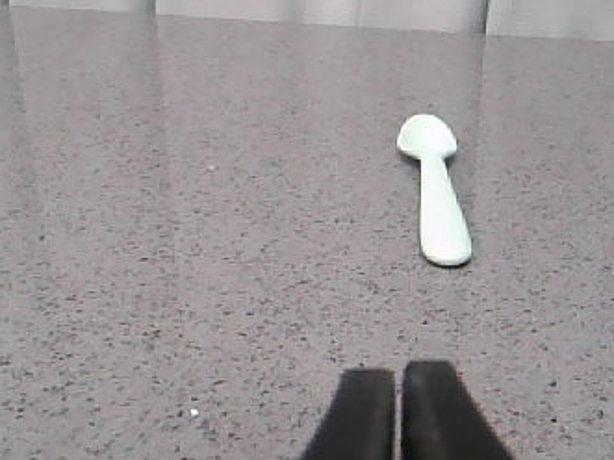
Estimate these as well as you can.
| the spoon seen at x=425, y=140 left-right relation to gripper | right |
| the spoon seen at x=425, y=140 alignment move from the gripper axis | right 2.5cm, then down 8.5cm |
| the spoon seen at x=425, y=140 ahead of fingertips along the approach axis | 37.5cm |
